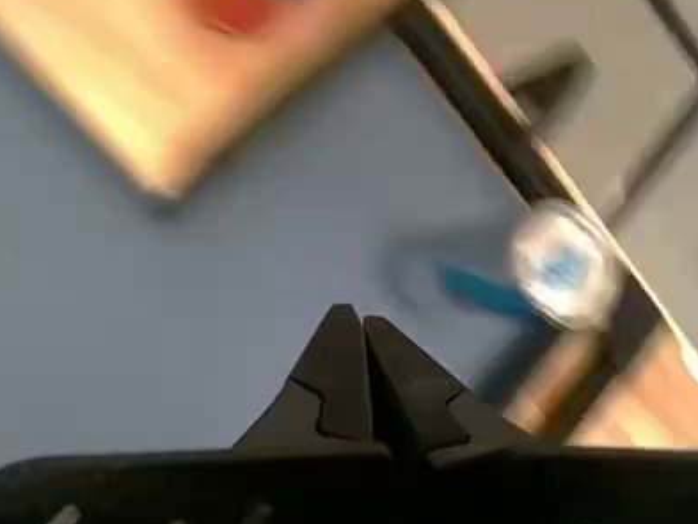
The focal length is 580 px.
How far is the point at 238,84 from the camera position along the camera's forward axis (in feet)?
0.953

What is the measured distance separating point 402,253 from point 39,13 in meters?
0.242

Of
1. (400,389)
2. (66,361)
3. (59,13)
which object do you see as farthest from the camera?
(66,361)

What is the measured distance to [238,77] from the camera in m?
0.291

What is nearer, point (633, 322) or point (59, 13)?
point (59, 13)

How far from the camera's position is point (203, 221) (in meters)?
0.327

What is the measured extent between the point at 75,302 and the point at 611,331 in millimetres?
354

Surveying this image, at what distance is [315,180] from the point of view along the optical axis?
1.164 ft

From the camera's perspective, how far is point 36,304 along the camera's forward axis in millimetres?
291

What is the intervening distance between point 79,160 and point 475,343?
27.3 centimetres

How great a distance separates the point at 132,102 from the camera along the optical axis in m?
0.270

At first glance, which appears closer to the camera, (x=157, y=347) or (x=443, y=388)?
(x=443, y=388)

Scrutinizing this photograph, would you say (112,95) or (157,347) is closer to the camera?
(112,95)

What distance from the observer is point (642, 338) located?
0.429 metres

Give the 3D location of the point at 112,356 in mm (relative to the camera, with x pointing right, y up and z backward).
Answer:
(-129, -51, -306)

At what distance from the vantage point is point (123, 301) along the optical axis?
1.014 feet

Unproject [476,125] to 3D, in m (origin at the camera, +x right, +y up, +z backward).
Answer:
(0.087, 0.094, -0.398)

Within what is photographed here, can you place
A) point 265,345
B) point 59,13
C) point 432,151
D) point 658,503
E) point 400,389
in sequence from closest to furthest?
point 658,503 → point 400,389 → point 59,13 → point 265,345 → point 432,151

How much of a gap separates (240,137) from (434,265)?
15.1 cm

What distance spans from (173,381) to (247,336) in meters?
0.049

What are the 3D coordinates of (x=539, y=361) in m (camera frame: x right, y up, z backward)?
(0.132, -0.069, -0.414)

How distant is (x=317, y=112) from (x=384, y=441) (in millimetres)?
299

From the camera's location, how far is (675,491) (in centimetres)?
3.8
